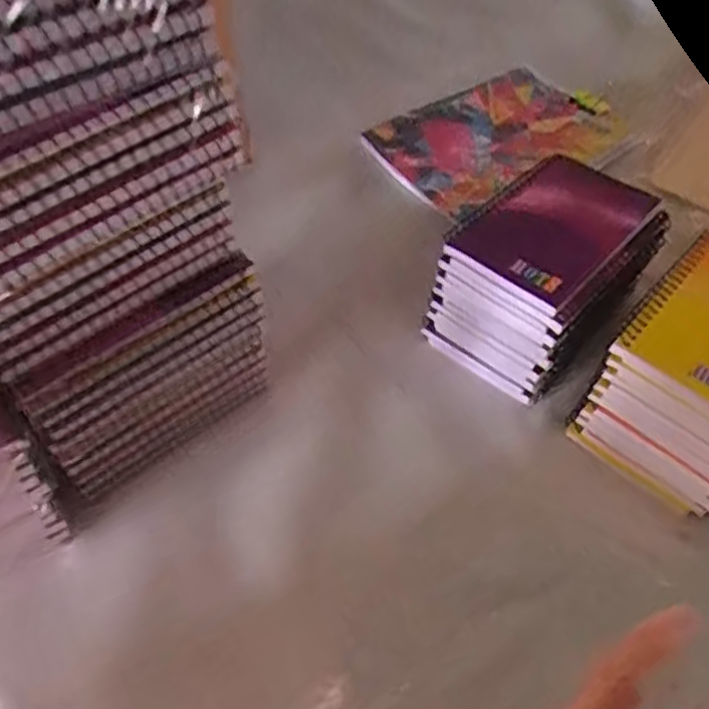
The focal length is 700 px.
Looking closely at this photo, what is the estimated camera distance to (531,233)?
18.31 inches

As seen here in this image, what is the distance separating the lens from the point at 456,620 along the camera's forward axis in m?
0.365

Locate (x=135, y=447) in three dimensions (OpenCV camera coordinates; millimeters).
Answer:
(-124, 52, 395)

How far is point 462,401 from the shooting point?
0.449 meters

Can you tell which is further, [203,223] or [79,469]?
[79,469]

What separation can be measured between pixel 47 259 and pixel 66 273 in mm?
18

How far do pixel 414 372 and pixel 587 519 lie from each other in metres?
0.140

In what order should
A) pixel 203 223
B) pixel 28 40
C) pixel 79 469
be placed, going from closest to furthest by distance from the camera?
pixel 28 40
pixel 203 223
pixel 79 469

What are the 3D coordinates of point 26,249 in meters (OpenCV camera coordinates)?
(-0.125, -0.040, 0.266)

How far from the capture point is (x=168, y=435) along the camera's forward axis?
1.341 feet

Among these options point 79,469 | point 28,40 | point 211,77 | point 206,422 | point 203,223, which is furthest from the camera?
point 206,422

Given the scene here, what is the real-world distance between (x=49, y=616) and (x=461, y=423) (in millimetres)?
254

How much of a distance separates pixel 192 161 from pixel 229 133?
0.021 m

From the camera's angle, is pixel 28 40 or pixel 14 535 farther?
pixel 14 535

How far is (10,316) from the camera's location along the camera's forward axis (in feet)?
0.953

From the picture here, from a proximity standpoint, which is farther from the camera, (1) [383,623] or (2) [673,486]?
(2) [673,486]

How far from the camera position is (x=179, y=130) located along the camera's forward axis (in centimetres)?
28.4

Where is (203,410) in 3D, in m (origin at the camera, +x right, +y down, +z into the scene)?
(-0.090, 0.033, 0.418)

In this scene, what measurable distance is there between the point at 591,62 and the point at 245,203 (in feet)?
1.246

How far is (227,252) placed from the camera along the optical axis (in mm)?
362

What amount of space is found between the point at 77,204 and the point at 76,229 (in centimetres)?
1.1

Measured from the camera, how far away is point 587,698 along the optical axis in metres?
0.210

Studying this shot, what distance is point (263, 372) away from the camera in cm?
43.8
